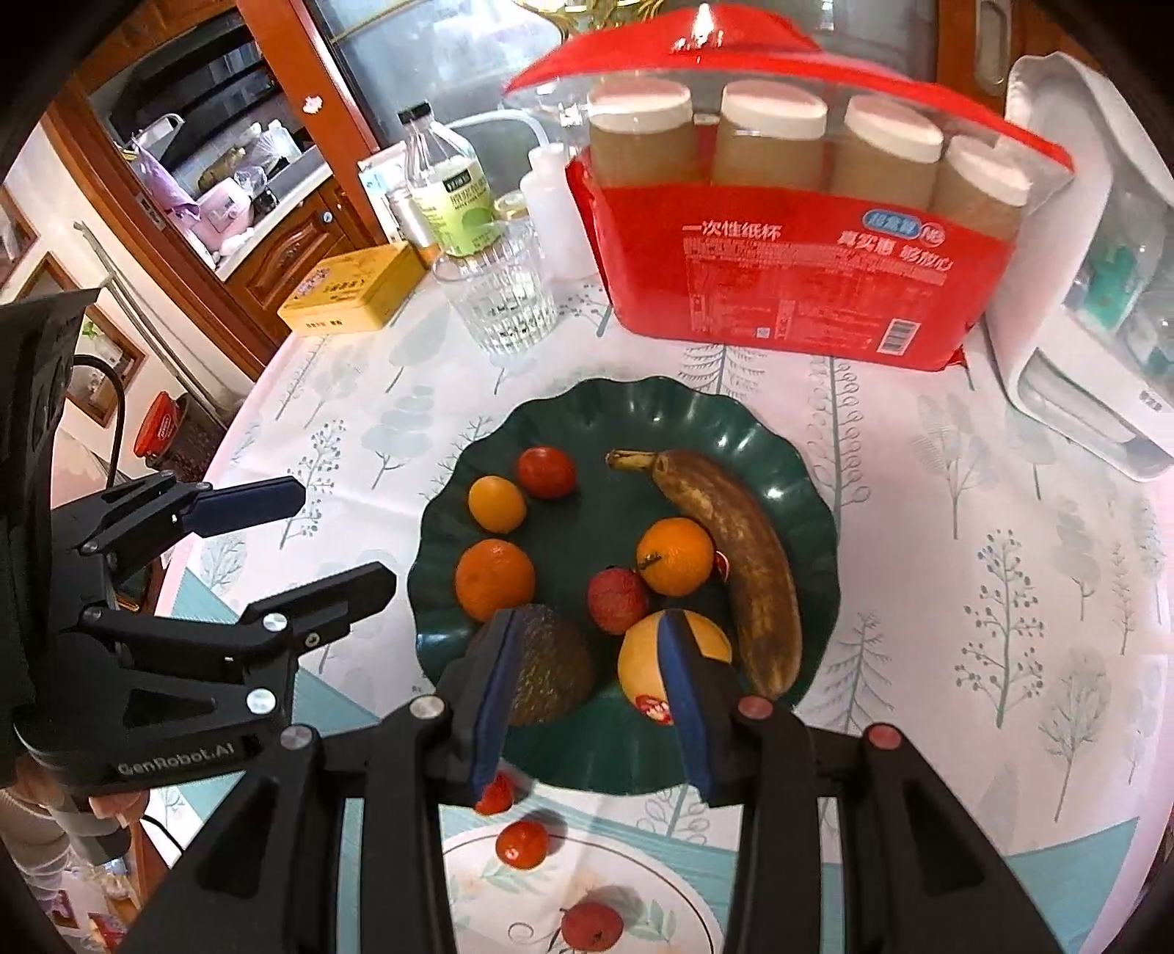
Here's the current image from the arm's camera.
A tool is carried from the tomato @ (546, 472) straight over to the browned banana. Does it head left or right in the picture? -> right
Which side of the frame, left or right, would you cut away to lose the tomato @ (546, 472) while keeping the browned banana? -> left
